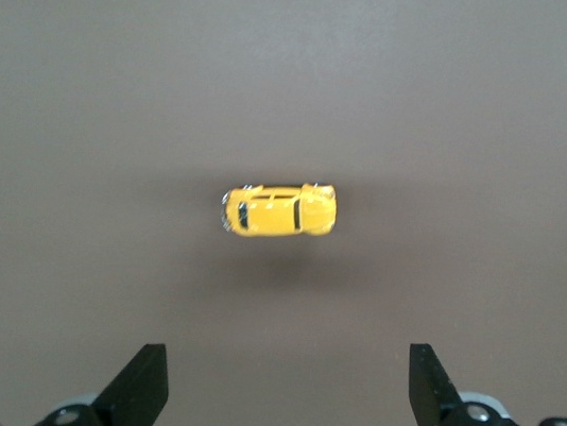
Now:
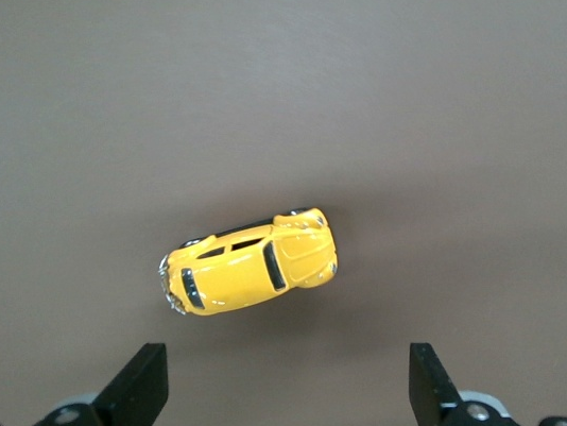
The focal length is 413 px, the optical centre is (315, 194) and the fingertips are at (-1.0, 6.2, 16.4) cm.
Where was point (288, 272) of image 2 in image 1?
[304, 221]
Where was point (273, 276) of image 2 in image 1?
[296, 221]
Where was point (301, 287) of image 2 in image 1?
[307, 233]
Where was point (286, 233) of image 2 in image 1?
[309, 196]
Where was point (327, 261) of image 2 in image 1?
[329, 221]
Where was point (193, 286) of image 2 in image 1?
[245, 214]
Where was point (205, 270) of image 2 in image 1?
[254, 207]
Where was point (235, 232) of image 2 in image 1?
[277, 187]
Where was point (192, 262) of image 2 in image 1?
[247, 200]
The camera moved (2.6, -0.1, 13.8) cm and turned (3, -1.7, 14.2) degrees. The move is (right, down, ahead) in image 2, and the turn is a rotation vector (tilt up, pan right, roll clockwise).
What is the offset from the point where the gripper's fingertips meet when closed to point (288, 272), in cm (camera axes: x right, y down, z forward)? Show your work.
Same point in image 1: (304, 221)
Lens distortion: small
Without the rotation = (304, 221) rotated by (-3, 1.7, -14.2) degrees = (326, 243)
Shift in x = 326 - 288 = 38 px
Pixels from centre = 326 - 315 = 11 px
Depth = (focal length * move right - pixels from centre * move ahead) / shift = (413 * 2.6 - 11 * 13.8) / 38 = (1073.8 - 151.8) / 38 = 922 / 38 = 24.3 cm
Right of the camera = (x - centre x) * depth / focal length = (288 - 315) * 24.3 / 413 = -1.6 cm
Down from the camera = (y - centre y) * depth / focal length = (272 - 194) * 24.3 / 413 = 4.6 cm
Offset = (right, down, depth) - fingertips = (-1.6, 4.6, 24.3) - (-1.0, 6.2, 16.4) = (-0.6, -1.6, 7.9) cm
If I closed now, would that point be between the fingertips? no
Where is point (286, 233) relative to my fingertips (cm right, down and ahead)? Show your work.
Same point in image 1: (309, 196)
Lens distortion: small
Without the rotation = (309, 196) rotated by (-3, 1.7, -14.2) degrees = (324, 217)
Shift in x = 324 - 286 = 38 px
Pixels from centre = 324 - 315 = 9 px
Depth = (focal length * move right - pixels from centre * move ahead) / shift = (413 * 2.6 - 9 * 13.8) / 38 = (1073.8 - 124.2) / 38 = 949.6 / 38 = 25.0 cm
Right of the camera = (x - centre x) * depth / focal length = (286 - 315) * 25.0 / 413 = -1.8 cm
Down from the camera = (y - centre y) * depth / focal length = (233 - 194) * 25.0 / 413 = 2.4 cm
Offset = (right, down, depth) - fingertips = (-1.8, 2.4, 25.0) - (-1.0, 6.2, 16.4) = (-0.8, -3.8, 8.6) cm
If I closed now, would that point be between the fingertips? no
